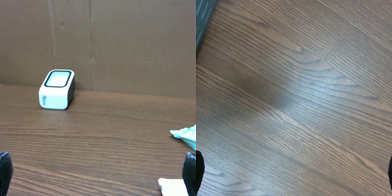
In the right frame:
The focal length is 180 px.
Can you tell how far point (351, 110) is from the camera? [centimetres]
35.5 centimetres
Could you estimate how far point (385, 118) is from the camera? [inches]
14.4 inches
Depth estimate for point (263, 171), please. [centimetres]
34.8 centimetres
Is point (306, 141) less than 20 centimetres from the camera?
no
